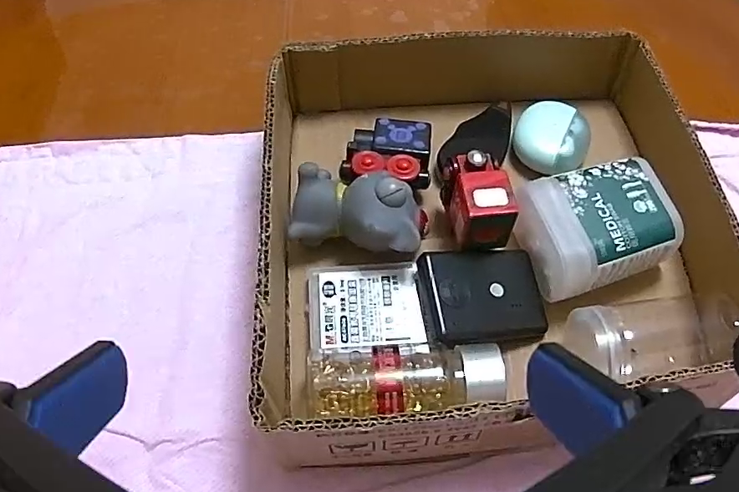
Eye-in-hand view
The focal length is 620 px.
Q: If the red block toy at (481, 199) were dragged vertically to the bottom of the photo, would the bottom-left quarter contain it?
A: no
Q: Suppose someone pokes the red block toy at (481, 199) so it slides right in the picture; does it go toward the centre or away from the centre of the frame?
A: away from the centre
